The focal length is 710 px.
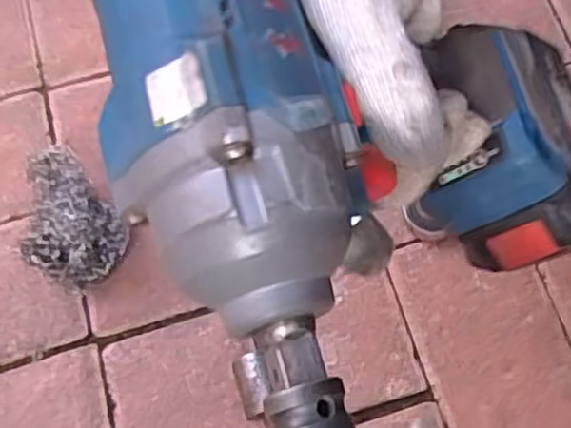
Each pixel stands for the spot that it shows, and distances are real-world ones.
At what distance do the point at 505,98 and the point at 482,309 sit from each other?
20.0cm

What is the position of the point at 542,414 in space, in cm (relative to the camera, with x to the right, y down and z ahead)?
(16.5, 12.8, 44.2)

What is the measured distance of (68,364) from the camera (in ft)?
1.592

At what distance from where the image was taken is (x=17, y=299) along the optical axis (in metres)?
0.505

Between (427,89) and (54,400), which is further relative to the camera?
(54,400)

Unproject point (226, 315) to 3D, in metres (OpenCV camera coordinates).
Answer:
(-0.015, 0.027, 0.198)

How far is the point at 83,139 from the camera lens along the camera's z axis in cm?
54.1

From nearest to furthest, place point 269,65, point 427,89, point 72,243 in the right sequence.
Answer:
point 269,65 → point 427,89 → point 72,243

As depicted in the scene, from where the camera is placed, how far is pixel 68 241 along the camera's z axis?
46.3 cm

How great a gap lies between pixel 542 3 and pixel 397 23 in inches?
14.28

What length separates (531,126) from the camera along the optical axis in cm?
30.8

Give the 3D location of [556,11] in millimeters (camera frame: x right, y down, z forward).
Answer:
(215, -161, 540)

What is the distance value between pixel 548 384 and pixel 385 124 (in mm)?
286

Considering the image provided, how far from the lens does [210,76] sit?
187mm

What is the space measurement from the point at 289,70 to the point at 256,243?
0.169 feet

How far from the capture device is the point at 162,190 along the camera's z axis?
0.195 meters

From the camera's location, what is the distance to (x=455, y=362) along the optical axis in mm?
459

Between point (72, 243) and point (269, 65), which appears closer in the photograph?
point (269, 65)

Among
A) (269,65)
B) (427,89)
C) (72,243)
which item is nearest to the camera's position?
(269,65)

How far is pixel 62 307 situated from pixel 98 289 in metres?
0.035

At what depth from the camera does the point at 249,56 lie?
0.644 ft

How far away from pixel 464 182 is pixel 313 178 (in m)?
0.147
